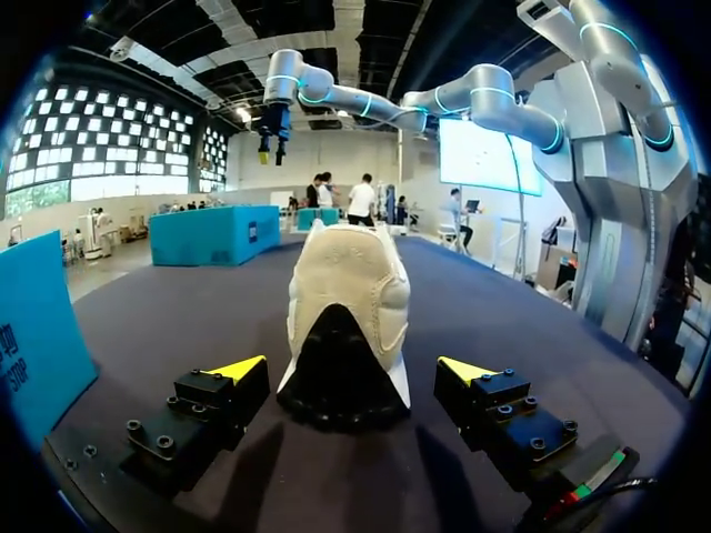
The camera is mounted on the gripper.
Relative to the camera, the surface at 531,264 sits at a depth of 281 centimetres.
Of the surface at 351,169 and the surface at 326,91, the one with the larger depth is the surface at 351,169.
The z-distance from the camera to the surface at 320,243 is 12 centimetres.
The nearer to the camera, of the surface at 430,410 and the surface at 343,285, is the surface at 343,285.
